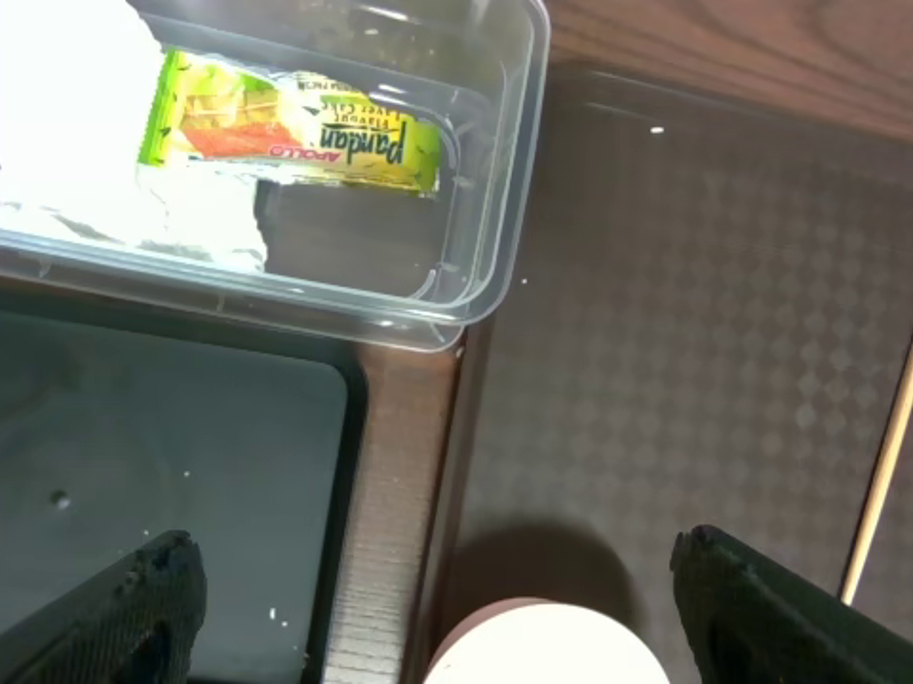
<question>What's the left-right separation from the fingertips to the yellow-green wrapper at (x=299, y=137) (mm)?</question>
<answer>Left: 65 mm</answer>
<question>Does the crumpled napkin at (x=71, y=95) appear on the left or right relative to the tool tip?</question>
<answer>Left</answer>
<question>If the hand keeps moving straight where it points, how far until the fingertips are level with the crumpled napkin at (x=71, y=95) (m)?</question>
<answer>0.221 m</answer>
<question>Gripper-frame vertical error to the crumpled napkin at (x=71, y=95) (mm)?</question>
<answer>Up: 52 mm</answer>
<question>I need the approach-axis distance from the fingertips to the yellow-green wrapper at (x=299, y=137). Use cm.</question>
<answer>23.9 cm</answer>
